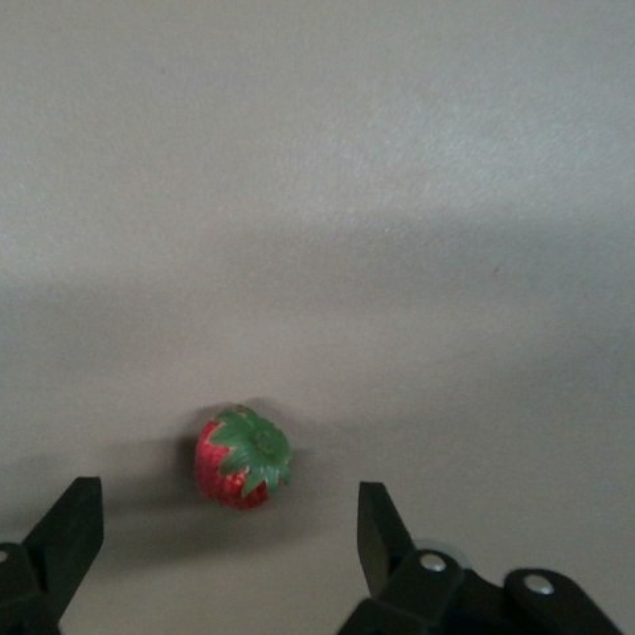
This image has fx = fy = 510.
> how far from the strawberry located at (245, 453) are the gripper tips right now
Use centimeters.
2.3 centimeters
